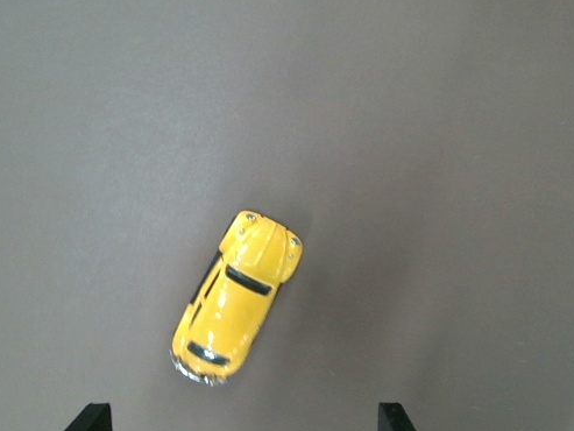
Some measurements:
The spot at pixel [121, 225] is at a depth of 28 centimeters.
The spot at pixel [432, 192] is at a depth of 30 centimeters.
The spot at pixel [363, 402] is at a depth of 30 centimeters.
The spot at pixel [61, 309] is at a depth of 27 centimeters.
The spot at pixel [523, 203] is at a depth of 31 centimeters.
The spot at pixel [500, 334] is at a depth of 31 centimeters.
